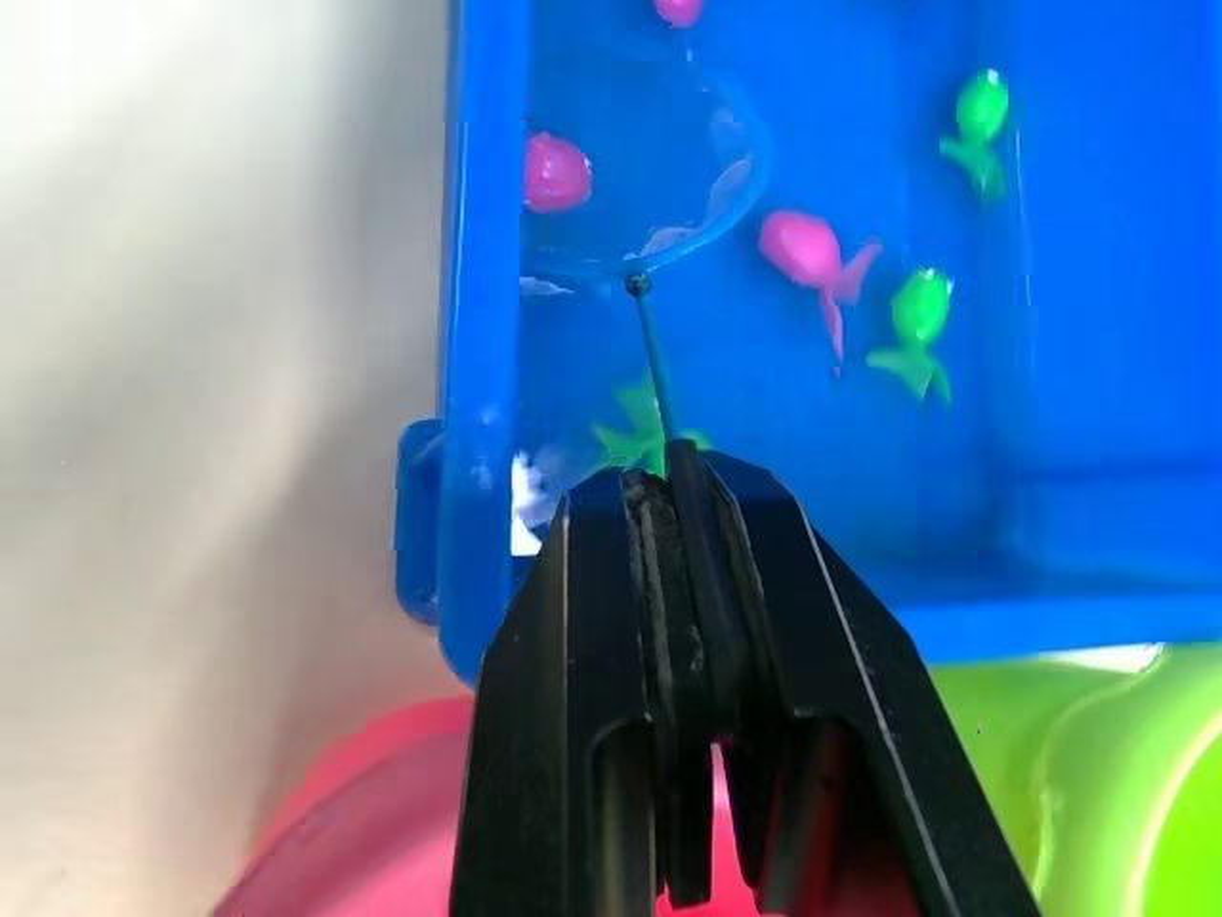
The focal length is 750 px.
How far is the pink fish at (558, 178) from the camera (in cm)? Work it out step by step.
Real span ≈ 1.8 cm
Edge pixels: (558, 138), (558, 211)
Span in pixels = 211 − 138 = 73 px
Distance = focal length × real span ÷ span in pixels = 750 × 1.8 ÷ 73 = 18.5 cm
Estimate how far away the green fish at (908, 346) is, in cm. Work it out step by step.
Real span ≈ 3.1 cm
Edge pixels: (908, 384), (910, 277)
Span in pixels = √((910 − 908)² + (384 − 277)²) = 107 px
Distance = focal length × real span ÷ span in pixels = 750 × 3.1 ÷ 107 = 21.7 cm
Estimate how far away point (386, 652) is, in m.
0.17
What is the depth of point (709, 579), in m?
0.07
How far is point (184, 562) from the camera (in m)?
0.16
